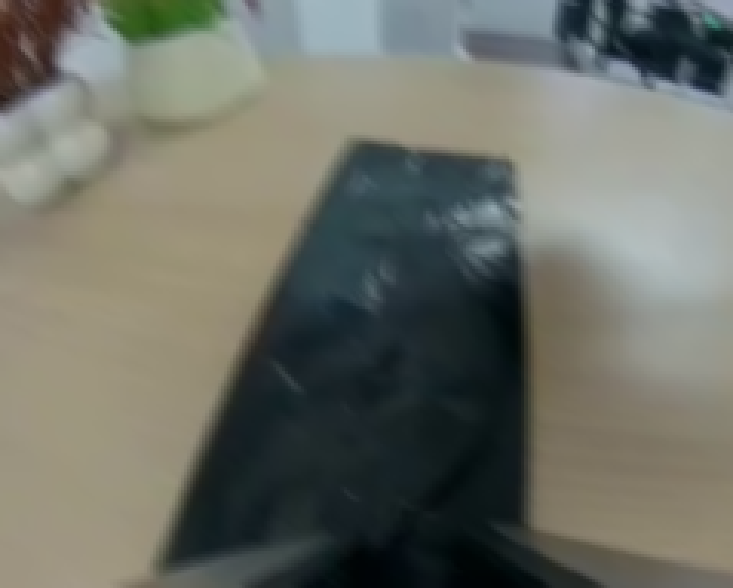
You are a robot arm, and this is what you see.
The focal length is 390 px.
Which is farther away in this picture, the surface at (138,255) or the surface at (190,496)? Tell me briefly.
That would be the surface at (138,255).
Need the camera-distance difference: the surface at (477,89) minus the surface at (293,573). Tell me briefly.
By about 24.6 cm.
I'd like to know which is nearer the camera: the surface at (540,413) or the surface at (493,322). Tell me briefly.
The surface at (540,413) is closer.
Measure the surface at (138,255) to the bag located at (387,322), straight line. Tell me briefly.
Close to 15.5 cm.
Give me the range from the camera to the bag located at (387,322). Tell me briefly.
15.1 cm or so.
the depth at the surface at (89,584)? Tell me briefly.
10.4 cm, roughly.
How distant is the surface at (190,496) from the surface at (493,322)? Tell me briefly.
It comes to 13.2 cm.
